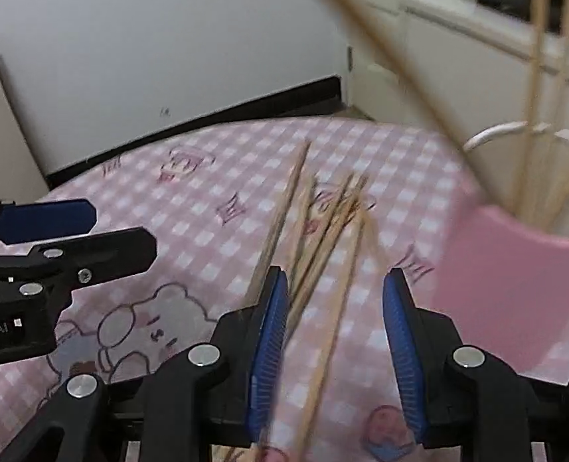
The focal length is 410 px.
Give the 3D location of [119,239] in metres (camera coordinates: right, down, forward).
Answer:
(-0.063, 0.005, 0.148)

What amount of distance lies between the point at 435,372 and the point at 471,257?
0.094 meters

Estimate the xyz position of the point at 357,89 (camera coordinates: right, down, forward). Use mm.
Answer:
(310, -607, 1679)

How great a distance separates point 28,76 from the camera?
1250 mm

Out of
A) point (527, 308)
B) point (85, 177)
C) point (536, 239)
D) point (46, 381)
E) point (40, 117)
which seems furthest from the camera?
point (40, 117)

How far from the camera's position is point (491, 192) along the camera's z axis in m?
0.132

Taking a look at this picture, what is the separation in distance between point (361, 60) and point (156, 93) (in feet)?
2.787

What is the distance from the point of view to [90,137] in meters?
1.520

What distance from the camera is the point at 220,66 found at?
1.548 meters

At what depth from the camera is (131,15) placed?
4.195 ft

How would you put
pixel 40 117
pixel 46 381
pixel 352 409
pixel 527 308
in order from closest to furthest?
1. pixel 527 308
2. pixel 352 409
3. pixel 46 381
4. pixel 40 117

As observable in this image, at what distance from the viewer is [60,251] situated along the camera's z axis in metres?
0.123

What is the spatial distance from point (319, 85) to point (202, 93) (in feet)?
1.746

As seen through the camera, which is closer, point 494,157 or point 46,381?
point 494,157

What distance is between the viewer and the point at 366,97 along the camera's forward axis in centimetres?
164.4

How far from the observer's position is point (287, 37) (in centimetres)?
156.9

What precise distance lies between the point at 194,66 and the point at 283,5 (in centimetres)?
43.3

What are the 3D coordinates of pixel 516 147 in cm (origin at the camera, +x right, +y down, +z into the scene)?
(11.1, -3.8, 17.2)

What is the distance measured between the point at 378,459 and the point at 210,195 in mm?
235

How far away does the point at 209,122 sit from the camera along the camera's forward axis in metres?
1.682

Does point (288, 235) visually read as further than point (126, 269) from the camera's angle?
Yes

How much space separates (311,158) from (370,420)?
8.99 inches
